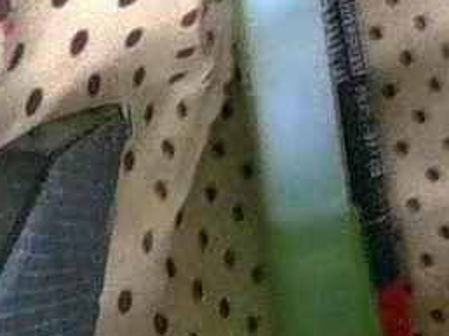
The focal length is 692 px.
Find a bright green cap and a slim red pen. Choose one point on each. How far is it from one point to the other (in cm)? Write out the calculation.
Bright green cap: at (298, 174), depth ≈ 13.9 cm
Slim red pen: at (357, 188), depth ≈ 15.2 cm
Gap across the image ≈ 1.4 cm
Depth gap = 15.2 − 13.9 = 1.3 cm
Distance = √(gap across the image² + depth gap²) = √(1.4² + 1.3²) = 1.9 cm
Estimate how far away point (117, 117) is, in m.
0.104
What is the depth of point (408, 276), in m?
0.161
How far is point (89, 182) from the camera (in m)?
0.087
